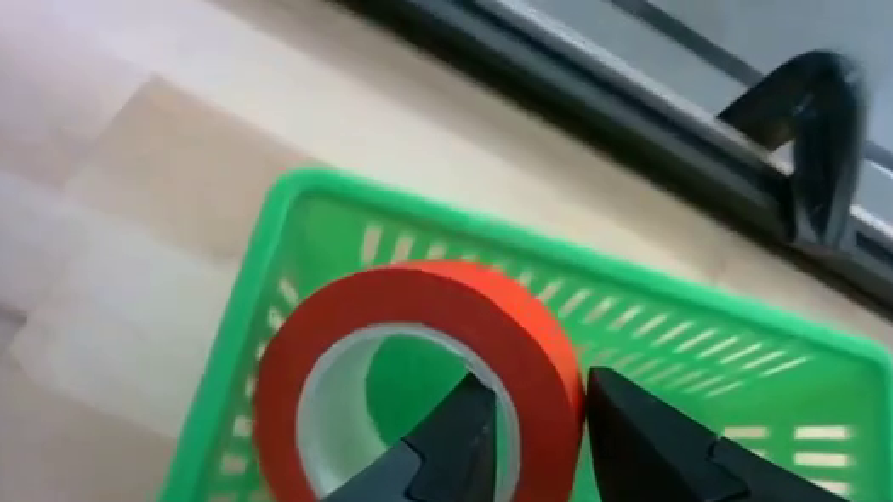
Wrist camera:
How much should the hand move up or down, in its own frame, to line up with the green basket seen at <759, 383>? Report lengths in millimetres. Shift 20 millimetres down.
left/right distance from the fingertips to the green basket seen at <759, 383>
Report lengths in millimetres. Should be 63 millimetres to the right.
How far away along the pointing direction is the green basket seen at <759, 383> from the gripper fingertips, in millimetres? 42 millimetres or so.
